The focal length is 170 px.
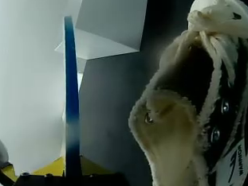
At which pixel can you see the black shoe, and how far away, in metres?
(204,125), 0.083 metres

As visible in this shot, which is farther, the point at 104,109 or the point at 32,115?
the point at 32,115

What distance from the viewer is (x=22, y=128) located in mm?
1344

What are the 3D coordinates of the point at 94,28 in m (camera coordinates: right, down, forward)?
(-0.049, -0.121, 0.293)

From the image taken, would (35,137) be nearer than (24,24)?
No

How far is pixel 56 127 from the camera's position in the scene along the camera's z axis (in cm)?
150.3

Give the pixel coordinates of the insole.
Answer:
(71, 140)

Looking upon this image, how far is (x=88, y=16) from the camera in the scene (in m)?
0.28

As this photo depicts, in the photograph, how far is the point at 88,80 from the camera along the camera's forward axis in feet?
1.99

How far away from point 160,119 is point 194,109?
0.153ft

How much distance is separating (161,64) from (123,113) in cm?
22.0

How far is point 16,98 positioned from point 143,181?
4.712ft

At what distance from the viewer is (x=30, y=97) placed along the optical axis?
134.2 centimetres

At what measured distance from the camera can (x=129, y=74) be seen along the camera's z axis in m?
0.36

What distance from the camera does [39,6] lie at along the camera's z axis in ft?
4.08

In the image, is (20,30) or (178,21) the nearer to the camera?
(178,21)

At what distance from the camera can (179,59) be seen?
0.13 m

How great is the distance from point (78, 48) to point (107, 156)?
29.7cm

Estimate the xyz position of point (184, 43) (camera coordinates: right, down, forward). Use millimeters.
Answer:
(52, -40, 129)
